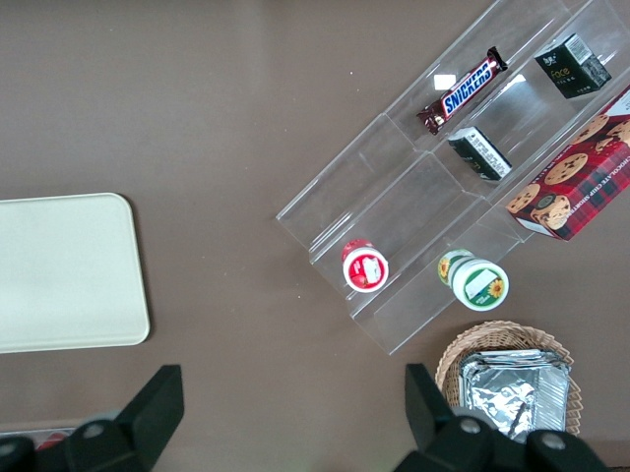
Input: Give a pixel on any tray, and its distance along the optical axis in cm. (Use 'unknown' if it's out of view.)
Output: (69, 270), 63.1 cm
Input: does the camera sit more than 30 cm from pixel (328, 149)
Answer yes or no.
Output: Yes
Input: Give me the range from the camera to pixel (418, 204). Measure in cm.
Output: 60.0 cm
